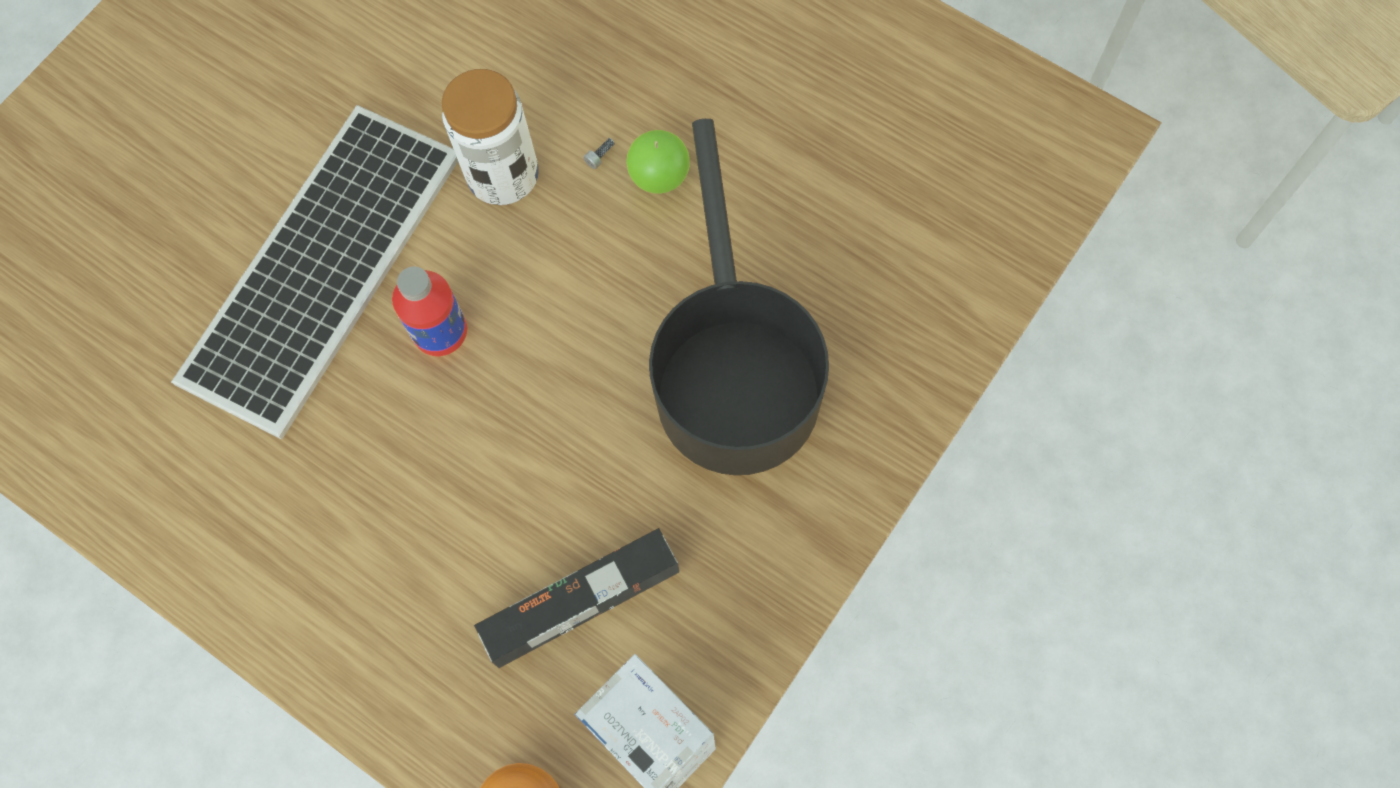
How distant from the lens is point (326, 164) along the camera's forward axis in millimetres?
1443

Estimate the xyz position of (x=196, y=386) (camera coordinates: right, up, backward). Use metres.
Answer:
(-0.509, 0.008, -1.366)

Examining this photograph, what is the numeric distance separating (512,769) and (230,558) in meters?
0.362

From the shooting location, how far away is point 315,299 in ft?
4.575

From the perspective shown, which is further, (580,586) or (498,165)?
(498,165)

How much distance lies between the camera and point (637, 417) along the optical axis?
1.359 meters

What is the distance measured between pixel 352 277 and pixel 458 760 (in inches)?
19.79

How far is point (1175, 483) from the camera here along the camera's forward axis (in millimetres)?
2258

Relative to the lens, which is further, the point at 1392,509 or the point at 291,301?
the point at 1392,509

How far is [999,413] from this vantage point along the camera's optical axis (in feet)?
7.564

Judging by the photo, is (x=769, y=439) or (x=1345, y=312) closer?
(x=769, y=439)

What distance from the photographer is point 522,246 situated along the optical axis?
1.425 metres

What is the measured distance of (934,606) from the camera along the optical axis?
219.9 centimetres

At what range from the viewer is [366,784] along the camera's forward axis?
2.127 m

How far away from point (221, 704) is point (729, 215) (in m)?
1.290

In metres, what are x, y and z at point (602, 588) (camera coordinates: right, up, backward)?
(-0.091, -0.181, -1.258)

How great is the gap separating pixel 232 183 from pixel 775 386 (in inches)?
24.69
